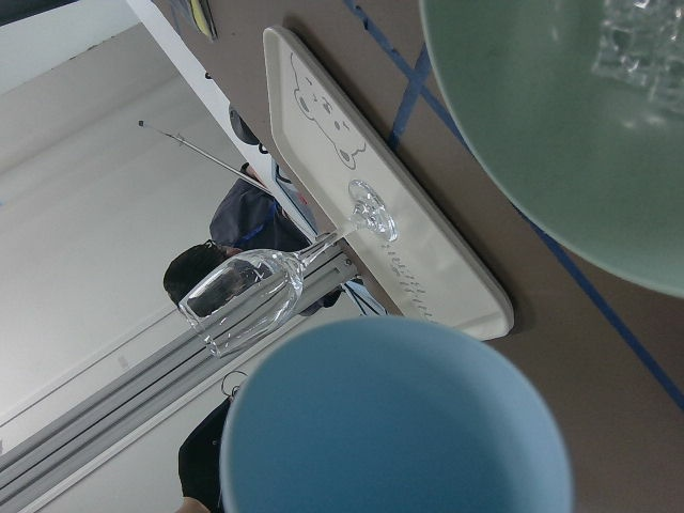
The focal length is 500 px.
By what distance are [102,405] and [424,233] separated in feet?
1.425

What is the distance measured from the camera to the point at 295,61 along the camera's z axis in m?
0.421

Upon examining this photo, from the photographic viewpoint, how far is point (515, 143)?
0.182 metres

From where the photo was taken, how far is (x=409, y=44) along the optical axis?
0.917 ft

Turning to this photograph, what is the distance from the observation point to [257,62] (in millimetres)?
517

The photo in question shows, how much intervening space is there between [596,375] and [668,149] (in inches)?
7.88

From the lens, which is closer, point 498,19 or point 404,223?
point 498,19

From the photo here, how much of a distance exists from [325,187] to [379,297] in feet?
0.557

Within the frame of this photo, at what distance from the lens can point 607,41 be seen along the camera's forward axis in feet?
0.554

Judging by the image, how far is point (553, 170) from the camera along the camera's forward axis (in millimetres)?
180

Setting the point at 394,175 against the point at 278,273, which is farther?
the point at 278,273

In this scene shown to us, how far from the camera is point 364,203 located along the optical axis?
47.6cm

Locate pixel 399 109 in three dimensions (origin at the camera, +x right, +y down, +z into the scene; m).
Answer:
(0.038, -0.100, 0.331)

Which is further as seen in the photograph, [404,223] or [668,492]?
[404,223]

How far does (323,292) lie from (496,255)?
0.334 meters

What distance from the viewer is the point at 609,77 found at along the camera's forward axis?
0.569 ft

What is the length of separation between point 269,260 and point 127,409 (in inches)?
11.74

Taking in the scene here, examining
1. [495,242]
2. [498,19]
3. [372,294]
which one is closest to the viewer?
[498,19]

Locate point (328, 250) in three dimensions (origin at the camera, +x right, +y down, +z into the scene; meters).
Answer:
(-0.018, -0.012, 0.651)

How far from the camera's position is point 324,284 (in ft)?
2.110

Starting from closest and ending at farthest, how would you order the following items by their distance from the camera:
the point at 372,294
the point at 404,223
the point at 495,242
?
the point at 495,242
the point at 404,223
the point at 372,294

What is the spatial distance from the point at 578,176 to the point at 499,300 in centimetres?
18.6

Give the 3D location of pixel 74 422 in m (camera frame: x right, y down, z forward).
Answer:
(-0.312, 0.190, 0.576)
